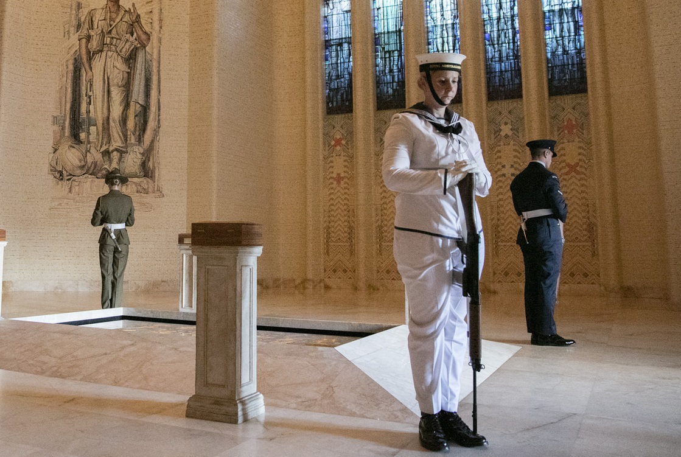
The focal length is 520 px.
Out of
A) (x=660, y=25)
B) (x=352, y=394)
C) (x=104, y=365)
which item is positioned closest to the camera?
(x=352, y=394)

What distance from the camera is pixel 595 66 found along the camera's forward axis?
10164 mm

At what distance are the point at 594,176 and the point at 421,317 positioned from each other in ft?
30.7

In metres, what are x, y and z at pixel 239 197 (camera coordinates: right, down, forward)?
(-2.30, -0.71, 11.82)

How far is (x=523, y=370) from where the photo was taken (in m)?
3.82

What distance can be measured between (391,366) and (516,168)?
849 cm

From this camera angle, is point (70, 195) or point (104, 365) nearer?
point (104, 365)

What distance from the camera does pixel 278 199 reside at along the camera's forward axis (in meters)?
12.8

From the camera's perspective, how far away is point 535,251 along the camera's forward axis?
4.95 metres

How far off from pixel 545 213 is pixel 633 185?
616 centimetres

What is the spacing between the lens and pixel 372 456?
2.24 metres

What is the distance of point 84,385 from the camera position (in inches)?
140

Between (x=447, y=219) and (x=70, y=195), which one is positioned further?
(x=70, y=195)

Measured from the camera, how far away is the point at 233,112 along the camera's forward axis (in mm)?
11703

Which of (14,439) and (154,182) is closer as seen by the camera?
(14,439)

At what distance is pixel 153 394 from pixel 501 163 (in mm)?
9407

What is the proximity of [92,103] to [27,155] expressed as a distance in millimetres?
1749

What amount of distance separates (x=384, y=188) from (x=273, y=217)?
2.85 m

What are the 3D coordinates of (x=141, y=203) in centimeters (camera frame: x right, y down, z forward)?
(-440, -55, 1148)

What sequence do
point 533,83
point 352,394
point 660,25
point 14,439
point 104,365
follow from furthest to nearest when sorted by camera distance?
point 533,83 → point 660,25 → point 104,365 → point 352,394 → point 14,439

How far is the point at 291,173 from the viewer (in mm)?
12766

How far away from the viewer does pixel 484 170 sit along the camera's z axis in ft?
8.67

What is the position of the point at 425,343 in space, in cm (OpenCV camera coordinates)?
(40, 54, 245)
